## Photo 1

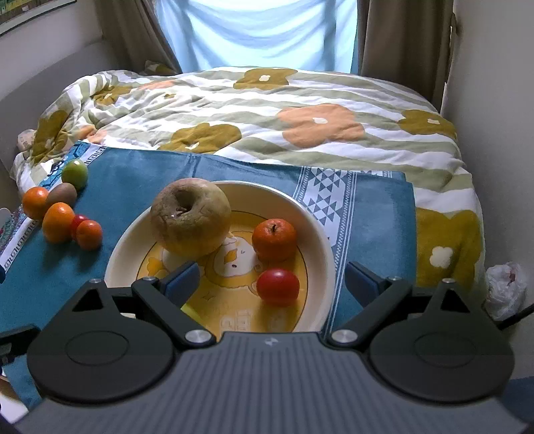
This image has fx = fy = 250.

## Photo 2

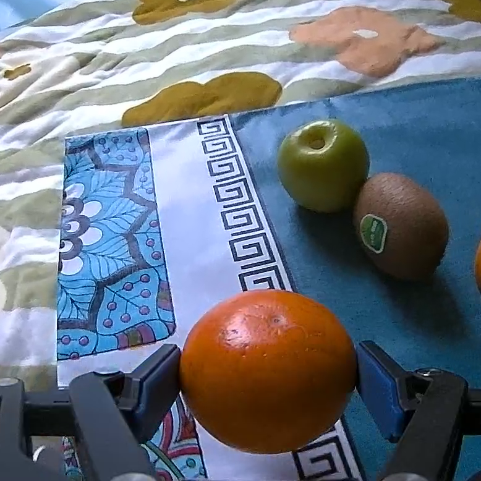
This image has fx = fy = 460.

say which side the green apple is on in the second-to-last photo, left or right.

Left.

